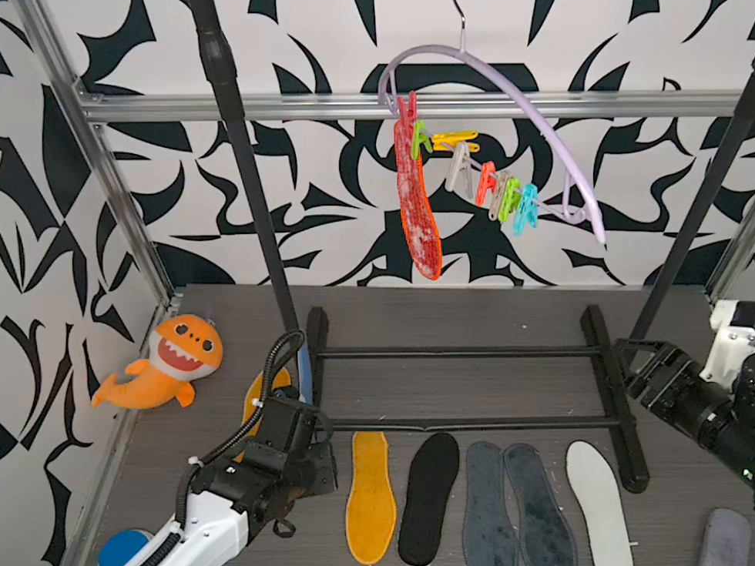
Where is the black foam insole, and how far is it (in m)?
(435, 467), 0.979 m
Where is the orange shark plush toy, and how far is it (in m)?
(186, 349), 1.025 m
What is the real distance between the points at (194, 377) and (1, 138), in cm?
45.3
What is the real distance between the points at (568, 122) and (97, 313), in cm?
88.1
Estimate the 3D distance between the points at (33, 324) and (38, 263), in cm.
9.2
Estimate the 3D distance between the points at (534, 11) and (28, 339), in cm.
88.1
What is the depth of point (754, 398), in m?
0.473
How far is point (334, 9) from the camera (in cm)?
84.9
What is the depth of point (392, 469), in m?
0.979
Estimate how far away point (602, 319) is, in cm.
116.4
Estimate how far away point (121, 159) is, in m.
1.031
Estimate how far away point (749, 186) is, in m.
1.087
